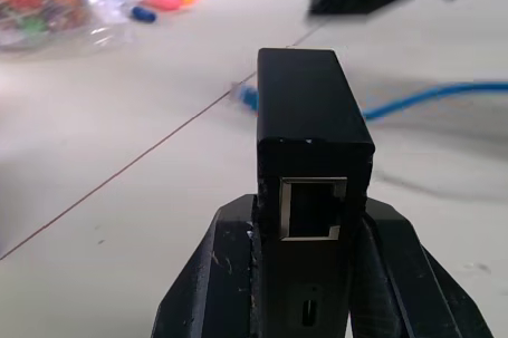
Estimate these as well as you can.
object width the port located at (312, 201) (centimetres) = 1
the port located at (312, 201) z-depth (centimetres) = 8
